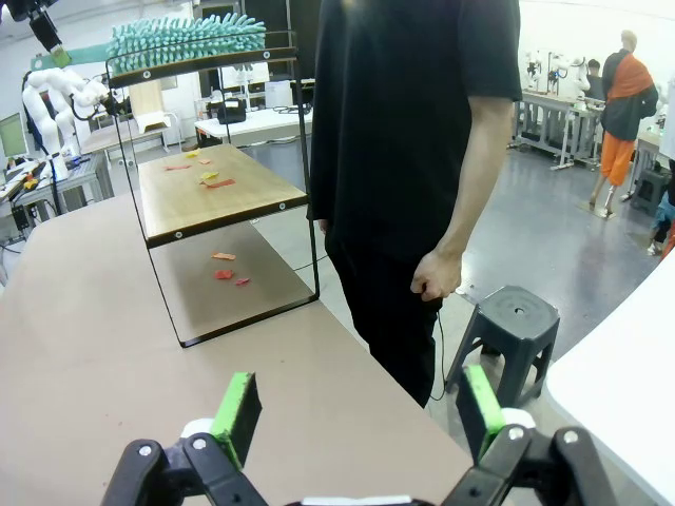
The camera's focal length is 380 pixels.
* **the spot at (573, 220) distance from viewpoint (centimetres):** 256.6
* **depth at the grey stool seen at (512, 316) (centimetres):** 111.4
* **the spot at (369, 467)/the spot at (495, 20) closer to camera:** spot at (369, 467)
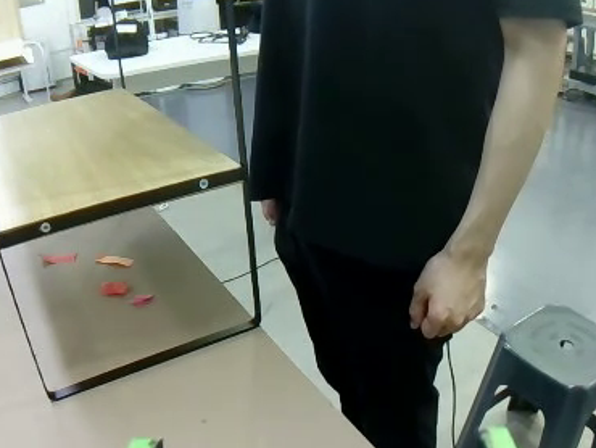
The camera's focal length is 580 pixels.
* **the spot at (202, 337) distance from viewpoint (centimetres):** 52.3
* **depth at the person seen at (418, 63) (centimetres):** 53.9
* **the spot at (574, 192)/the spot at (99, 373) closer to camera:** spot at (99, 373)
